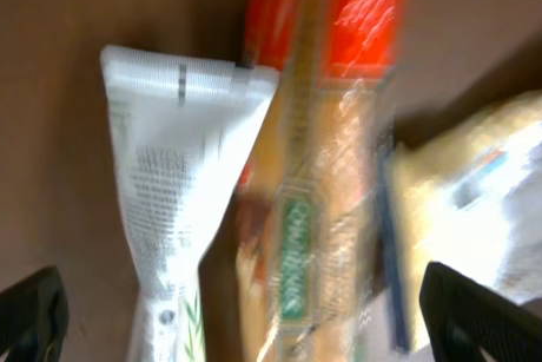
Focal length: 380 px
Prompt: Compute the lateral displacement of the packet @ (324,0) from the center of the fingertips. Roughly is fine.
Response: 3 cm right

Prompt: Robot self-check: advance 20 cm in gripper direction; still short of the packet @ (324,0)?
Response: no

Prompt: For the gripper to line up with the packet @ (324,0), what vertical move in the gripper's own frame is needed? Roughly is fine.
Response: 6 cm up

